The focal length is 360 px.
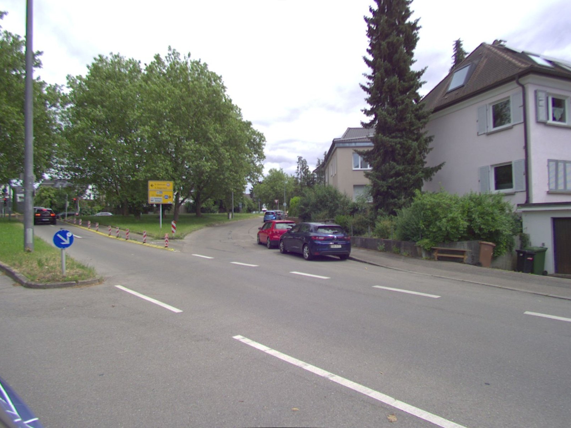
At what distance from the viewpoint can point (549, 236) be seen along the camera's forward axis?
44.8 ft

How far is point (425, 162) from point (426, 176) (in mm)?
1059

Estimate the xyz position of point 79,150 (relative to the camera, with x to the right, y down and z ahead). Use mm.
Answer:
(-24202, -7249, 41649)

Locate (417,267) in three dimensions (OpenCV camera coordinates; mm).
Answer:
(4360, 1704, 11747)

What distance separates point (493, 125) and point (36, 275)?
1815cm

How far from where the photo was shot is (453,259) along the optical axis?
13.0 meters

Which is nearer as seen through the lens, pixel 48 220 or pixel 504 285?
pixel 504 285

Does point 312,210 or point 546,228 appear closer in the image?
point 546,228

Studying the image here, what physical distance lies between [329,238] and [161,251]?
8160mm

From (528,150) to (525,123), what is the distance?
1.09 metres

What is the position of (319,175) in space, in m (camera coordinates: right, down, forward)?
(4.53, -4.96, 46.76)

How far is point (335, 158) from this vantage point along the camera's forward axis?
1245 inches

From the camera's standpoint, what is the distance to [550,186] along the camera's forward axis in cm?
1494

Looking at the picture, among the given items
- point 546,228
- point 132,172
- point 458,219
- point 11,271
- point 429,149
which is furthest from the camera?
point 132,172

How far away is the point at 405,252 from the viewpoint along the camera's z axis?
14.0 metres

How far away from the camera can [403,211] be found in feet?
48.6

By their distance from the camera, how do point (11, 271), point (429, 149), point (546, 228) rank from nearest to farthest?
1. point (11, 271)
2. point (546, 228)
3. point (429, 149)

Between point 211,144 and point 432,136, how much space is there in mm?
24438

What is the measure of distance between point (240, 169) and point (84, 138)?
58.4 feet

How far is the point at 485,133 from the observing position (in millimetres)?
16606

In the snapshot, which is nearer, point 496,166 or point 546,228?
point 546,228

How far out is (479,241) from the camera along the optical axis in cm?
1307

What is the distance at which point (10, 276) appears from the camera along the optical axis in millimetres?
8033
